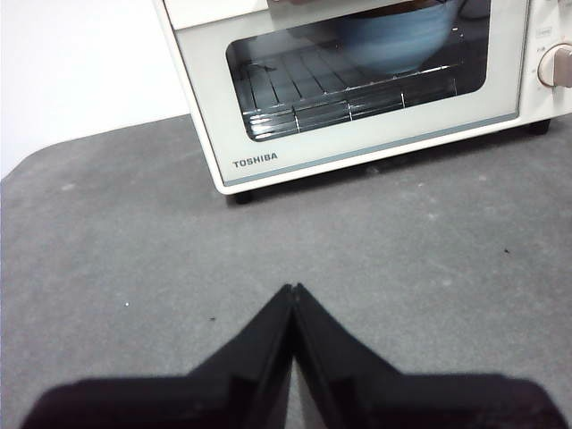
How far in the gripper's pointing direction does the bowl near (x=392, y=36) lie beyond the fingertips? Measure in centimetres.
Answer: 25.4 cm.
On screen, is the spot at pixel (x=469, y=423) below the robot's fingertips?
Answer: Yes.
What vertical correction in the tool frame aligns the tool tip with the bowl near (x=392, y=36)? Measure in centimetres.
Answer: Up 9.2 cm.
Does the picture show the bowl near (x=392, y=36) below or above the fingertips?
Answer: Above.
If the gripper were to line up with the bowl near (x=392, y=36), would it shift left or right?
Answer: Right.
